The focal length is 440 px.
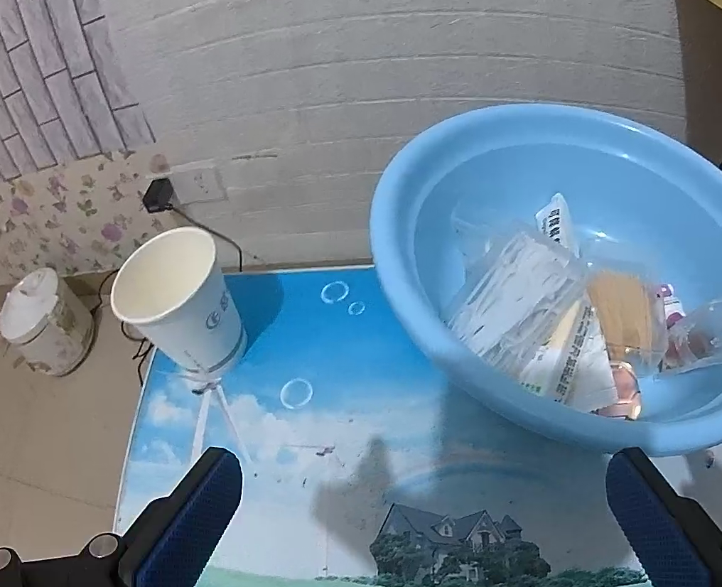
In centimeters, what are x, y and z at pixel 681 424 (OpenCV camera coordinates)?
(12.3, 5.0, 13.1)

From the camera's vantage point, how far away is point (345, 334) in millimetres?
300

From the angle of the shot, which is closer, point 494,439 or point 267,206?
point 494,439

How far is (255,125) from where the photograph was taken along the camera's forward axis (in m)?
0.749

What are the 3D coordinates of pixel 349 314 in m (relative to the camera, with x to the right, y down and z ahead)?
(-0.008, 0.015, 0.311)

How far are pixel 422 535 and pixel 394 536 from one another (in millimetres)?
16

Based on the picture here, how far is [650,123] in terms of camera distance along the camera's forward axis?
62.2 cm

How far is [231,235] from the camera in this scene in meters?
0.988

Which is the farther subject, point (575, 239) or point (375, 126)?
point (375, 126)

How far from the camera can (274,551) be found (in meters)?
0.213

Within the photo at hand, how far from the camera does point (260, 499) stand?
23.5 centimetres

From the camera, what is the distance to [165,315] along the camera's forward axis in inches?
8.82

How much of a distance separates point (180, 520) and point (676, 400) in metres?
0.253

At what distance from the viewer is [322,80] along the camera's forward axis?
0.669m

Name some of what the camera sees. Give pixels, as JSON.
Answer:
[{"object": "matt white paper cup", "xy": [176, 294]}]

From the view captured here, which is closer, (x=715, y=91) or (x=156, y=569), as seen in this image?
(x=156, y=569)

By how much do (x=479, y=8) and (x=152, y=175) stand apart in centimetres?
71.7

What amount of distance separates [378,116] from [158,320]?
60.2 centimetres
